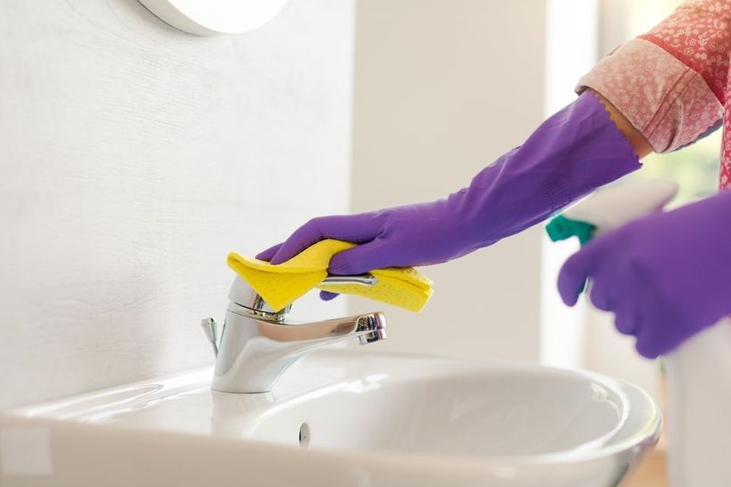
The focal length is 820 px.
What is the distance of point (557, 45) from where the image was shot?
2.12 m

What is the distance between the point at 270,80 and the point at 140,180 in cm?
28

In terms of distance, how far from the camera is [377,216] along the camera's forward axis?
761mm

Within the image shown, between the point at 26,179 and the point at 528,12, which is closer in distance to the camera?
the point at 26,179

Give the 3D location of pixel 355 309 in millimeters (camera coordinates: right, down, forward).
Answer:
(-26, 168, 2102)

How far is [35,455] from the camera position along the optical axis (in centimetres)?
55

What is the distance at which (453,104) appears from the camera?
6.72 feet

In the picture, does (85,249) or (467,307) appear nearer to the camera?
(85,249)

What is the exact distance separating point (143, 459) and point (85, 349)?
179 millimetres

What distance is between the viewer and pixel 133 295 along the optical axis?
0.72 m

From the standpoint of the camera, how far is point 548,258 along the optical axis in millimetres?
2049

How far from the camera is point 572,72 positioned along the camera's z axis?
2399 millimetres

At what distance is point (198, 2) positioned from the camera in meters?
0.76

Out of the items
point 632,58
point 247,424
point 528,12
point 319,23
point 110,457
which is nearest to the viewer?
point 110,457

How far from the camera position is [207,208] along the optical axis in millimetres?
835

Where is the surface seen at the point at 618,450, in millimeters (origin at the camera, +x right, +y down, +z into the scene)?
(149, 122, 485)

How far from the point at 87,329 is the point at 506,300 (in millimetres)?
1455

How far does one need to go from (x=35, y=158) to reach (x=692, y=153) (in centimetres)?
263

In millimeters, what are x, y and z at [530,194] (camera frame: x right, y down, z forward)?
(157, -46, 782)

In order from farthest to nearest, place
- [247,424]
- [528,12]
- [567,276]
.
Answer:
[528,12]
[247,424]
[567,276]

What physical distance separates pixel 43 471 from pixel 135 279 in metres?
0.22

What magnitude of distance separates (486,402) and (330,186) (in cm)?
39

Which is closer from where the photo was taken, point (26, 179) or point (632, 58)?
point (26, 179)
